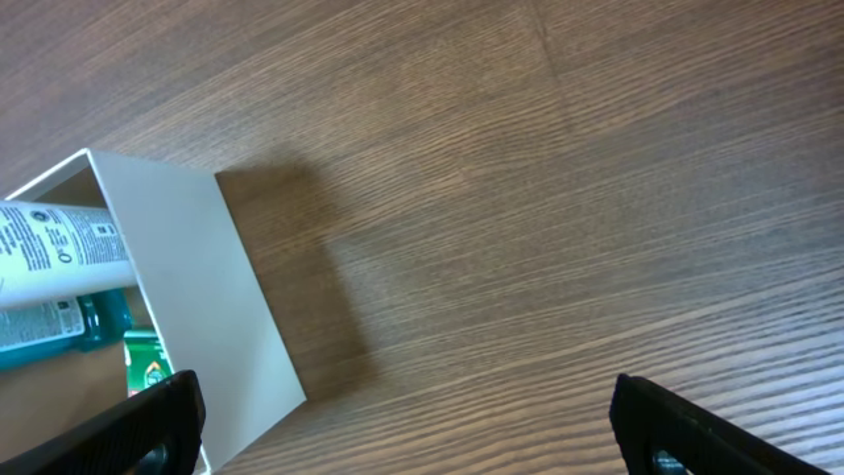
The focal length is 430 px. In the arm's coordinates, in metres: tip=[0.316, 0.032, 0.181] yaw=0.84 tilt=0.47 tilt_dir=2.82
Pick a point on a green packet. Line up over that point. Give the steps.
Green packet: pixel (148, 364)
Spot straight below the gripper: (476, 289)
Offset right in the picture ≈ -0.233 m
Offset up in the picture ≈ -0.059 m
Picture right, in the arm's axes = (cos(yaw), sin(yaw)) = (cos(0.84), sin(0.84)) = (0.667, 0.745)
Picture up, in the arm's axes = (-sin(yaw), cos(yaw)) = (-0.745, 0.667)
Move = offset right × picture right + offset up × picture up = -0.233 × (0.667, 0.745) + (-0.059) × (-0.745, 0.667) = (-0.111, -0.213) m
Goal = tip + move = (0.316, 0.032) + (-0.111, -0.213) = (0.205, -0.181) m
Length of the move = √((-0.111)² + (-0.213)²) = 0.240 m
Lined up before the move (within 0.02 m)? 0.240 ≥ 0.02, so no
